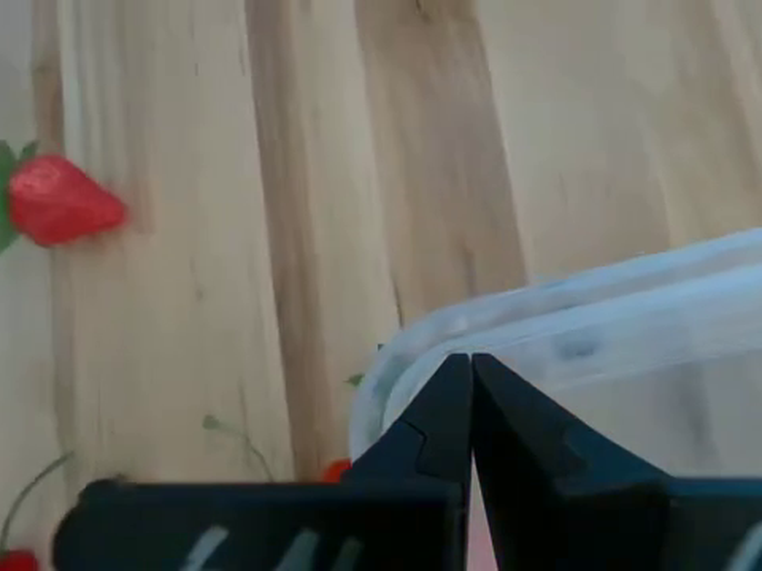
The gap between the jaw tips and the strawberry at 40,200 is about 17 centimetres.
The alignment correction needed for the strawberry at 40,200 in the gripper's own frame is 14 centimetres to the left and 2 centimetres up.
